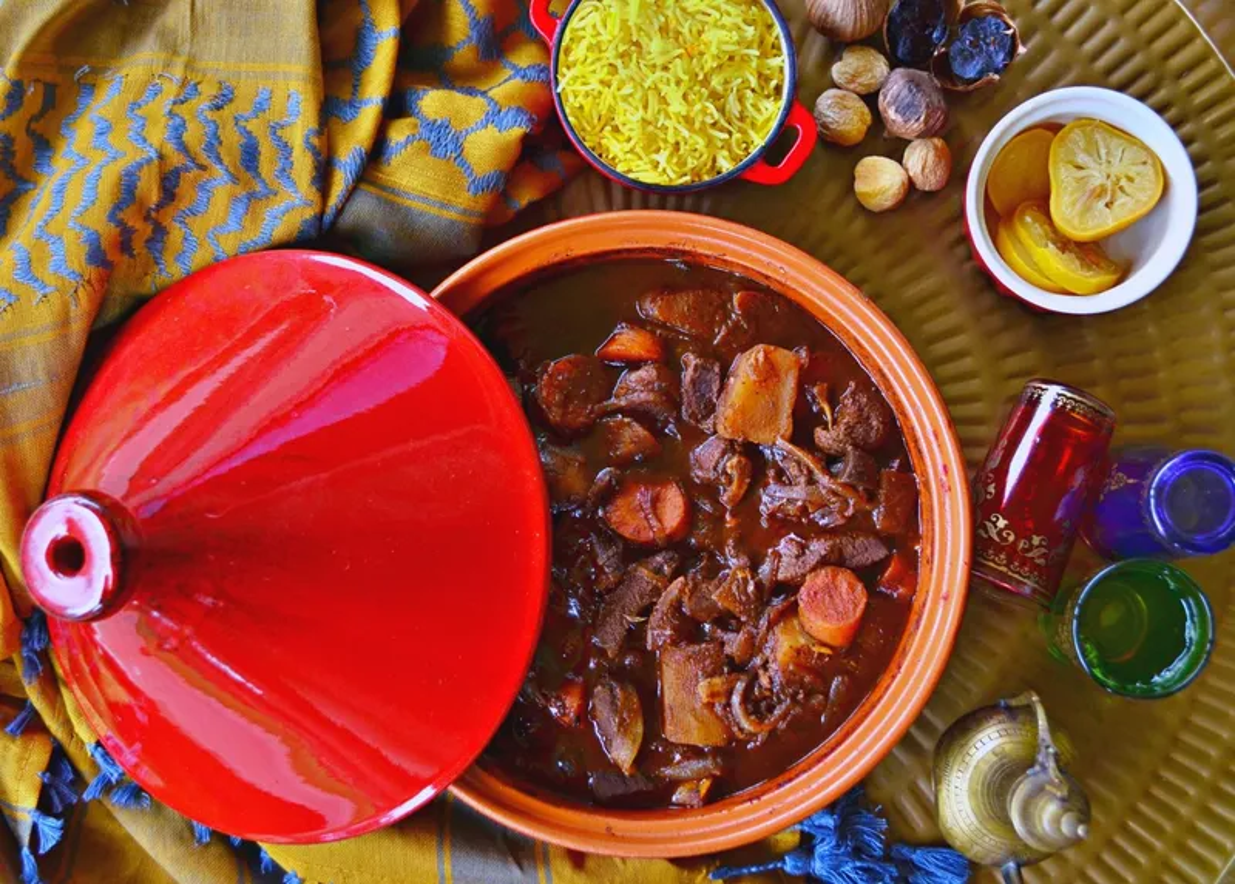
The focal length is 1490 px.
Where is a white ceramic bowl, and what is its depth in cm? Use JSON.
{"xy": [1126, 244], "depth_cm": 67.4}
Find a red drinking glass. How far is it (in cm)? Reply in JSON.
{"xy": [1038, 488], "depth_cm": 65.3}
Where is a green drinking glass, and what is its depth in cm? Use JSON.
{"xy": [1133, 628], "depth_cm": 66.2}
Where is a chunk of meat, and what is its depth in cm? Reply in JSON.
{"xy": [820, 554], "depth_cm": 64.3}
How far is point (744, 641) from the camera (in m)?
0.65
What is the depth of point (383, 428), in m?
0.56
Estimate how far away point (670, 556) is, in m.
0.65
